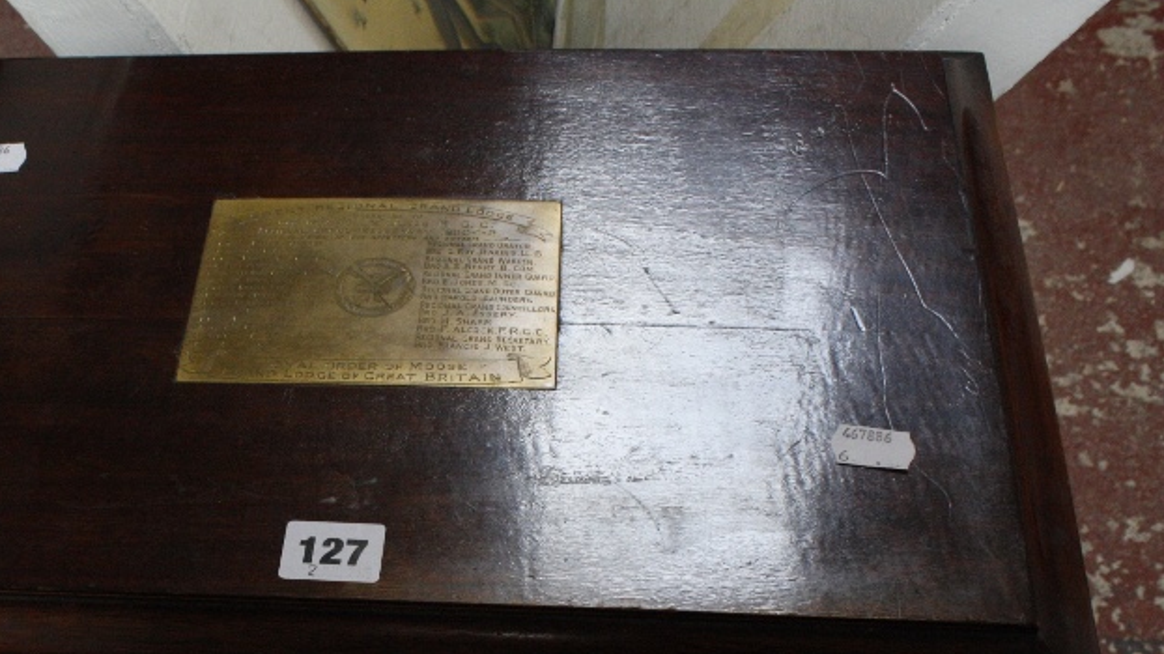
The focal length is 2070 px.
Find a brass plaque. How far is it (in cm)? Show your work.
Pixel: (376, 292)
Endpoints: (193, 299), (559, 288)
Size in pixels = sqrt((559 - 193)**2 + (299 - 288)**2) = 366 px
Real size ~ 14.2 cm
Distance = focal length * real size / size in pixels = 2070 * 14.2 / 366 = 80.3 cm
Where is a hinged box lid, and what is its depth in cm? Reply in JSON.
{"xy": [490, 501], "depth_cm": 73.8}
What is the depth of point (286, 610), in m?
0.725
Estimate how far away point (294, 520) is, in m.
0.742
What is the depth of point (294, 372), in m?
0.783
